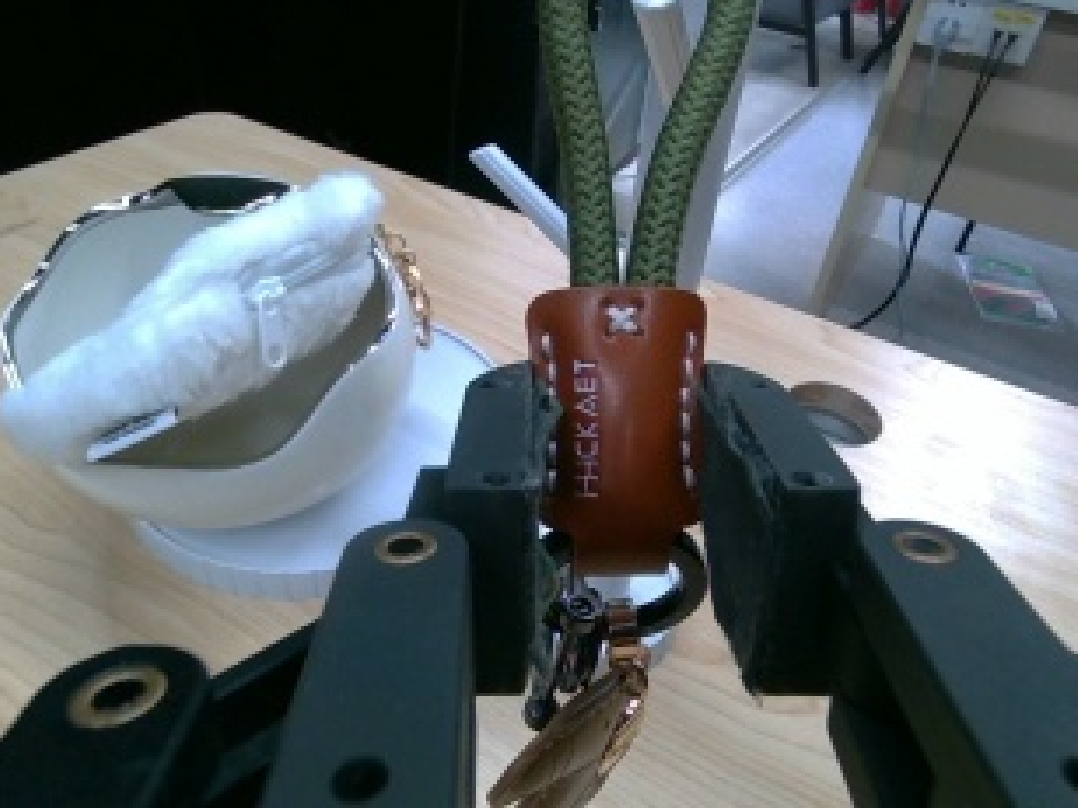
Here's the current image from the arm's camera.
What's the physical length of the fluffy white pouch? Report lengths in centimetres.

Roughly 11.6 centimetres

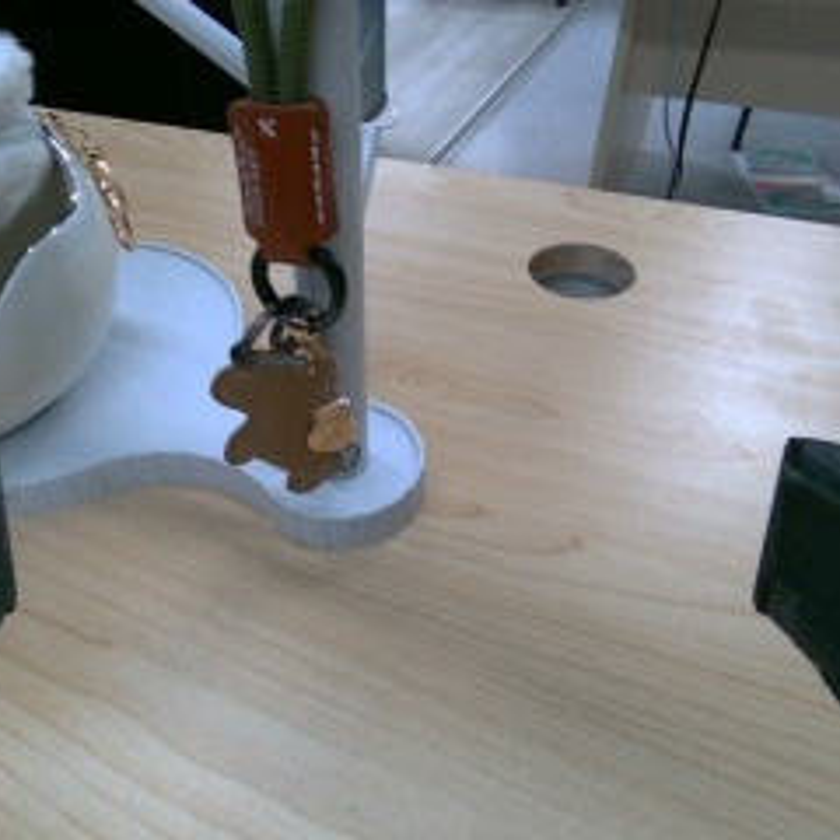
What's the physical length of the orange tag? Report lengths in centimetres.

Roughly 3.6 centimetres

